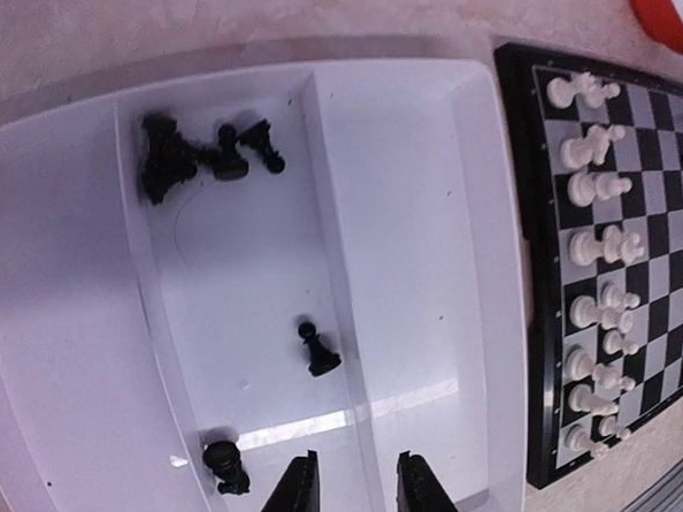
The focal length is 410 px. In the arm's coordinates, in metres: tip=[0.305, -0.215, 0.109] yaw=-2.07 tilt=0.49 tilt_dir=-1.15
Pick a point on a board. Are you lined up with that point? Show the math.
Board: pixel (669, 206)
Spot straight below the gripper: (293, 366)
Gap right in the picture ≈ 0.278 m
Gap up in the picture ≈ 0.083 m
Picture right, in the arm's axes = (cos(yaw), sin(yaw)) = (cos(-2.07), sin(-2.07)) = (-0.479, -0.878)
Picture up, in the arm's axes = (-sin(yaw), cos(yaw)) = (0.878, -0.479)
Move = gap right × picture right + gap up × picture up = 0.278 × (-0.479, -0.878) + 0.083 × (0.878, -0.479) = (-0.060, -0.284) m
Goal = tip + move = (0.305, -0.215) + (-0.060, -0.284) = (0.245, -0.499) m
Distance to move = √((-0.060)² + (-0.284)²) = 0.290 m
Lined up (within 0.02 m)? 0.290 ≥ 0.02, so no
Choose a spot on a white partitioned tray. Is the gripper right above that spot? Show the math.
White partitioned tray: pixel (140, 321)
Spot straight below the gripper: (293, 366)
Gap right in the picture ≈ -0.070 m
Gap up in the picture ≈ 0.026 m
Picture right, in the arm's axes = (cos(yaw), sin(yaw)) = (cos(-2.07), sin(-2.07)) = (-0.479, -0.878)
Picture up, in the arm's axes = (-sin(yaw), cos(yaw)) = (0.878, -0.479)
Move = gap right × picture right + gap up × picture up = -0.070 × (-0.479, -0.878) + 0.026 × (0.878, -0.479) = (0.056, 0.049) m
Goal = tip + move = (0.305, -0.215) + (0.056, 0.049) = (0.361, -0.166) m
Distance to move = √(0.056² + 0.049²) = 0.074 m
Lined up (within 0.02 m)? 0.074 ≥ 0.02, so no
